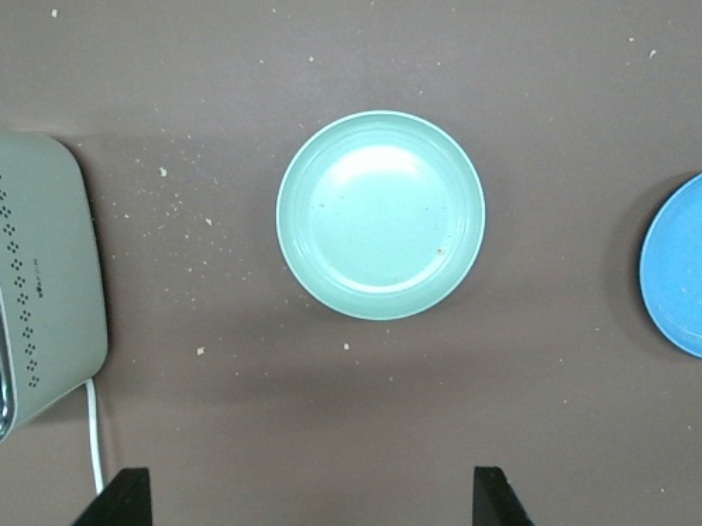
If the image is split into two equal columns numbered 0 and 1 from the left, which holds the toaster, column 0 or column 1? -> Column 0.
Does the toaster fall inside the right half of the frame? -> No.
